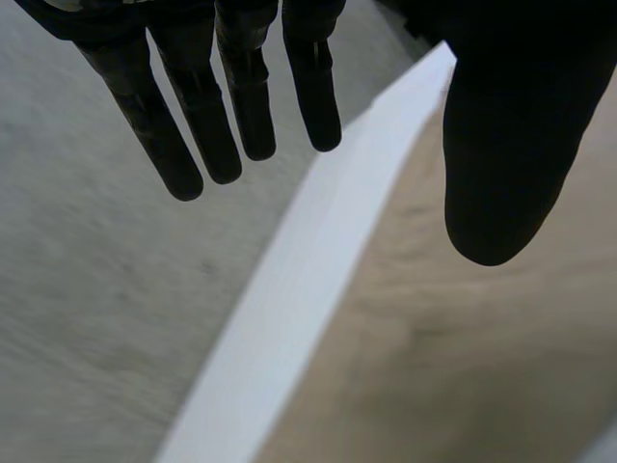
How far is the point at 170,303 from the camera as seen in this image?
54.9 centimetres

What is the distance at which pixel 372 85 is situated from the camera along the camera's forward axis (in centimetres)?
123.7

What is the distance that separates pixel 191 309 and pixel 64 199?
230 millimetres

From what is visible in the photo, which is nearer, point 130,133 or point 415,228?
point 415,228

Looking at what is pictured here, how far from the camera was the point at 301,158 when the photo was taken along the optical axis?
86.3cm

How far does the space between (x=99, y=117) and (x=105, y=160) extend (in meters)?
0.077

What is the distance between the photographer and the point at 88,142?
0.557 metres

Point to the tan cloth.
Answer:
(463, 367)

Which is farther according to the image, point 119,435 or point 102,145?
point 102,145

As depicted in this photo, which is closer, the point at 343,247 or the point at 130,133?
the point at 343,247

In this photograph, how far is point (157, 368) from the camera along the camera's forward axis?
50.5 cm

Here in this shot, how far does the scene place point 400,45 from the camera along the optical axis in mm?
1542

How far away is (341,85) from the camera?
1110mm

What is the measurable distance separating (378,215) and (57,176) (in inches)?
17.22

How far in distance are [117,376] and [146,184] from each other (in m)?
0.285

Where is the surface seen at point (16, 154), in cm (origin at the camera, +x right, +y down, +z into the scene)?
(-38.2, -10.5, 49.0)

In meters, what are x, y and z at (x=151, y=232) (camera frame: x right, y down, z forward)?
(-0.238, -0.003, 0.570)

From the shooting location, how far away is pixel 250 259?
667 mm
